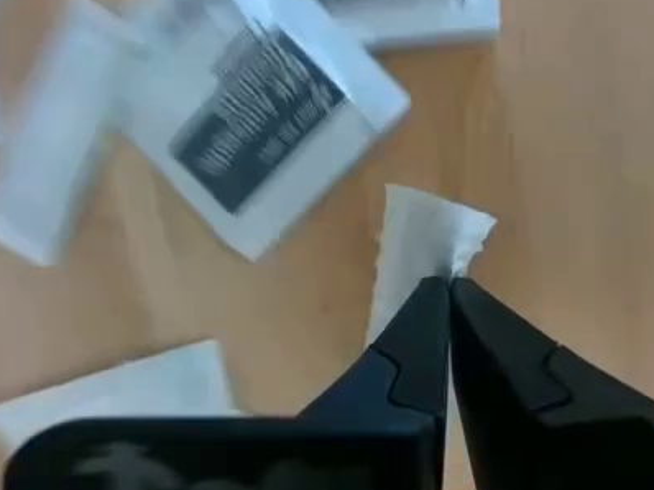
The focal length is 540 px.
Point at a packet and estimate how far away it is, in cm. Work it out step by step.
Pixel: (263, 101)
Edge pixels: (153, 161), (316, 1)
Size in pixels = sqrt((316 - 153)**2 + (161 - 1)**2) = 228 px
Physical size ~ 5.0 cm
Depth = focal length * physical size / size in pixels = 540 * 5.0 / 228 = 11.8 cm
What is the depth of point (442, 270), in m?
0.12
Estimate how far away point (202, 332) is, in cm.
12.4
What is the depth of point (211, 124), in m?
0.12
